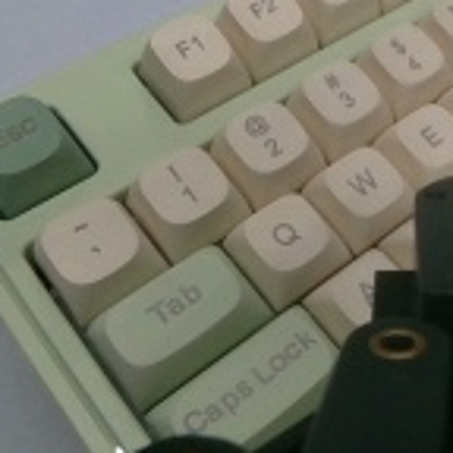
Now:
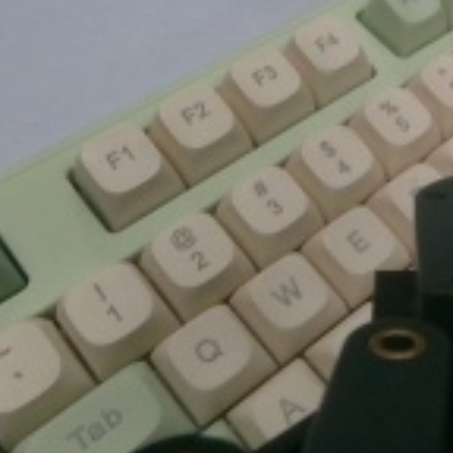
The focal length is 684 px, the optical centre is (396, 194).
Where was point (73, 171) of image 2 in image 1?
[140, 63]
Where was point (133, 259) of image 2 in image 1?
[205, 146]
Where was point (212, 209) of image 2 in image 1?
[284, 100]
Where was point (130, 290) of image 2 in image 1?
[205, 174]
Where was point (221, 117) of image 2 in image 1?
[290, 13]
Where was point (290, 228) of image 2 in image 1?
[364, 120]
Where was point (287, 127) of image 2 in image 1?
[354, 29]
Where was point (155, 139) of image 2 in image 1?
[224, 32]
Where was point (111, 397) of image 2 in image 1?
[189, 275]
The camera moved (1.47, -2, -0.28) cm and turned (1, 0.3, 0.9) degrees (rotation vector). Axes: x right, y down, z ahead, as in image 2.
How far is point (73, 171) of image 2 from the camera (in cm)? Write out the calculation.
Same point in image 1: (140, 63)
Lens distortion: small
Without the rotation = (140, 63) rotated by (-1, -0.3, -0.9) degrees = (135, 79)
Shift in y = 79 − 171 = -92 px
Pixels from centre = 79 − 194 = -115 px
Depth = (focal length × move down − pixels from centre × move ahead) / shift = (684 × (-2) − (-115) × (-0.28)) / (-92) = (-1368 − 32.2) / (-92) = -1400.2 / (-92) = 15.2 cm
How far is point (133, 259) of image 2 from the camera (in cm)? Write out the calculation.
Same point in image 1: (205, 146)
Lens distortion: small
Without the rotation = (205, 146) rotated by (-1, -0.3, -0.9) degrees = (201, 161)
Shift in y = 161 − 259 = -98 px
Pixels from centre = 161 − 194 = -33 px
Depth = (focal length × move down − pixels from centre × move ahead) / shift = (684 × (-2) − (-33) × (-0.28)) / (-98) = (-1368 − 9.24) / (-98) = -1377.24 / (-98) = 14.1 cm
